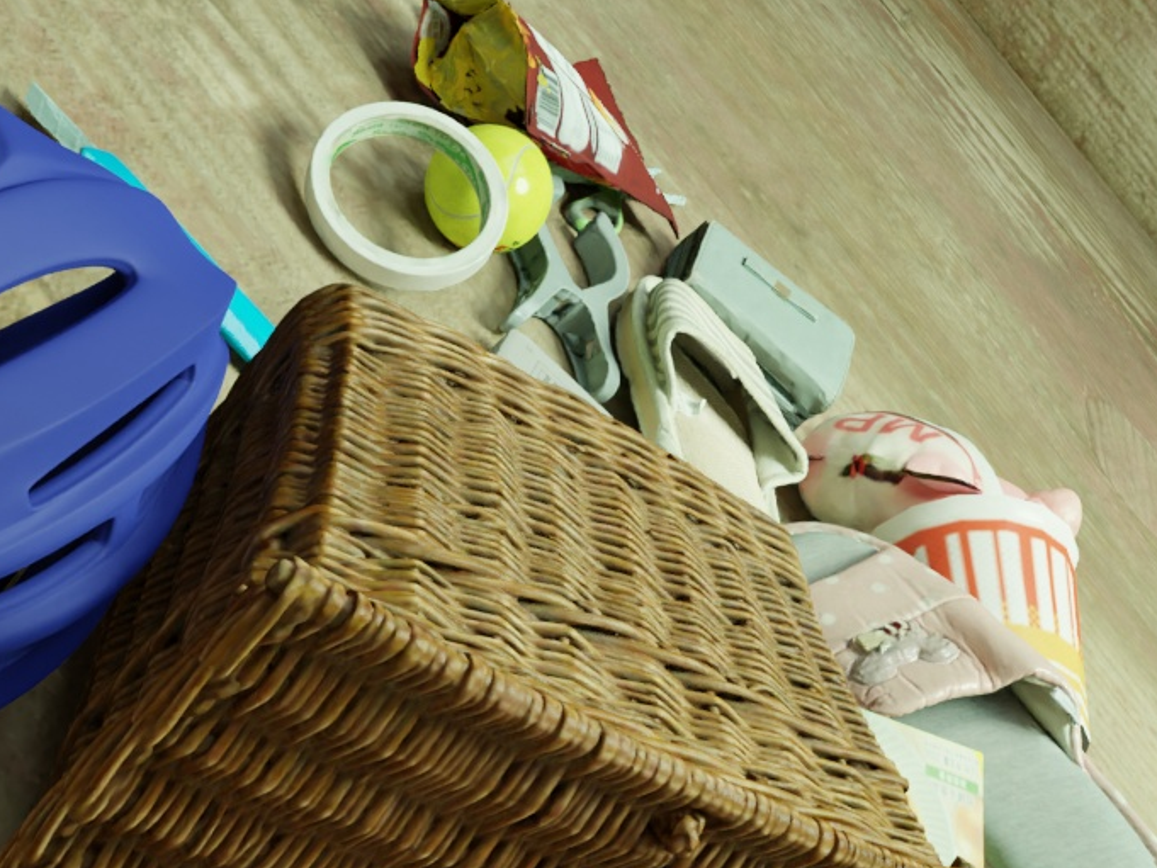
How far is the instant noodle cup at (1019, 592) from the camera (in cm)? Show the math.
Edges: (874, 529), (1087, 732)
Real size ≈ 15.8 cm
Size in the image = √((1087 - 874)² + (732 - 529)²) = 294 px
Focal length ≈ 1560 px
Depth = focal length × real size / size in the image = 1560 × 15.8 / 294 = 83.8 cm
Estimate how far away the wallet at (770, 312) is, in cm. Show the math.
Edges: (694, 229), (837, 397)
Real size ≈ 14.0 cm
Size in the image = √((837 - 694)² + (397 - 229)²) = 221 px
Depth = focal length × real size / size in the image = 1560 × 14.0 / 221 = 98.8 cm
